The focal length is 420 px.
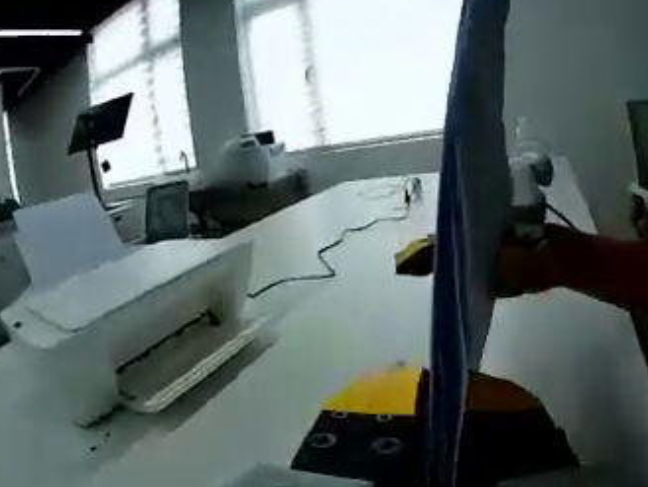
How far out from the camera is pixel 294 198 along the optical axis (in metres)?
2.770

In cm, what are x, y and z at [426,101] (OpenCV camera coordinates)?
(60.6, -85.7, 235.0)

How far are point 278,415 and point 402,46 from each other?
2373mm

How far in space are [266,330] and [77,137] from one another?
8.652ft

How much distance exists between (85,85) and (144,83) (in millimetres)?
1242

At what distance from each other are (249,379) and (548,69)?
7.232ft

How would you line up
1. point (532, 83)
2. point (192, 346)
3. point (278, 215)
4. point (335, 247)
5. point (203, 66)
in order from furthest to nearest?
point (203, 66) > point (532, 83) > point (278, 215) > point (335, 247) > point (192, 346)

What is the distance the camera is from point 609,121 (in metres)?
1.813

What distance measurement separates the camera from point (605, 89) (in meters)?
1.768

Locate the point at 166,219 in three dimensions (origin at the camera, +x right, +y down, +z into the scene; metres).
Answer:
(-1.066, -0.121, 2.646)

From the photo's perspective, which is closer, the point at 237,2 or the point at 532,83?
the point at 532,83

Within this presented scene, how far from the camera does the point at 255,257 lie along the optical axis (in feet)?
3.802

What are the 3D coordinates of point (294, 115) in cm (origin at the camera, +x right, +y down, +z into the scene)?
(-22.8, -88.7, 283.6)

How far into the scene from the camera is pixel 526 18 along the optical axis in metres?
1.860

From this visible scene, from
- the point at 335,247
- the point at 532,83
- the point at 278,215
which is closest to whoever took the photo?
the point at 335,247

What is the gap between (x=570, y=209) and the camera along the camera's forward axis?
0.935m

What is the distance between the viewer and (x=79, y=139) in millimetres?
2532

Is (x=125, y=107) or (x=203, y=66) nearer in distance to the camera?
(x=125, y=107)

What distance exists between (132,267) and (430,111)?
212.5 cm

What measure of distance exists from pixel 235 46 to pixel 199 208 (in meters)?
1.218

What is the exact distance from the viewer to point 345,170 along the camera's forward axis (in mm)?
2720

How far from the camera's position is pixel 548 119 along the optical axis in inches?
78.17

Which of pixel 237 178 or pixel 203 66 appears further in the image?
pixel 203 66
